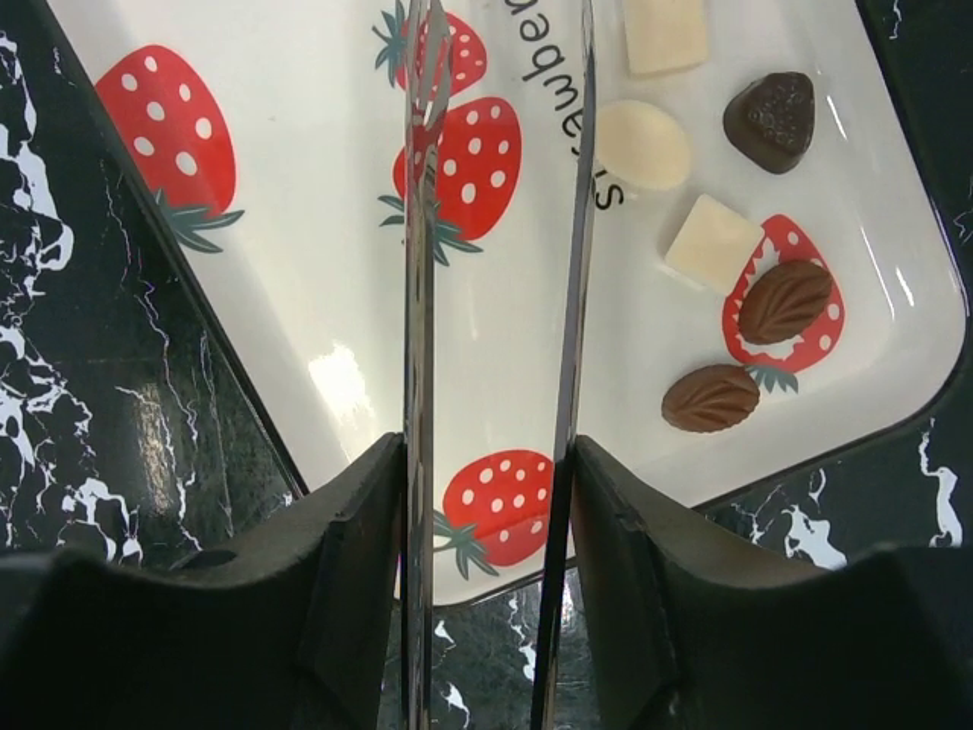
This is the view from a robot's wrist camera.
Operator: Shifting the gripper to the camera's left: is that moving closer to the white round?
Robot: no
Operator: To move the white square toward the frame edge it is already nearest, should the wrist yaw right or left?
Robot: left
